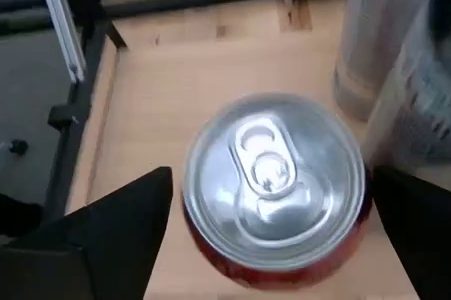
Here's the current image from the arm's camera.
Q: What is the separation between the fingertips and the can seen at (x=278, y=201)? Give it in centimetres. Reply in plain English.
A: 2.5 centimeters.
